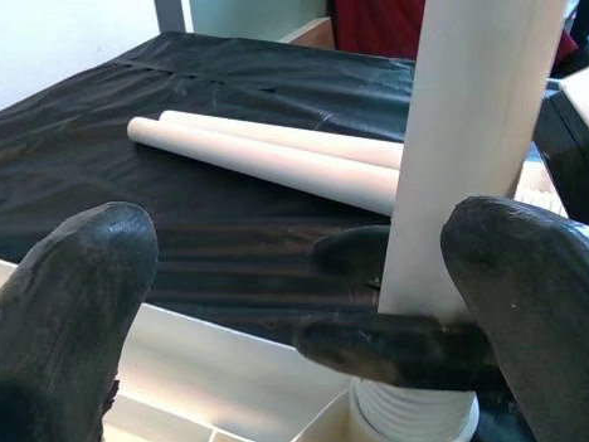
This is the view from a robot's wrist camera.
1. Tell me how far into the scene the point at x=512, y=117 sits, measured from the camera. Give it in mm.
143 mm
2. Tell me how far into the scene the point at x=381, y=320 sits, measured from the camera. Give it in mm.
172 mm
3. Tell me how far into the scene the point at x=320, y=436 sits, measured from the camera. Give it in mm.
208 mm
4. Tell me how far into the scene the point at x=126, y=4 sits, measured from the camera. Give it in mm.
954 mm
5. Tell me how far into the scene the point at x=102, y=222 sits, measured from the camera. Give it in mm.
82 mm
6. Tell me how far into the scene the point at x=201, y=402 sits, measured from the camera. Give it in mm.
238 mm
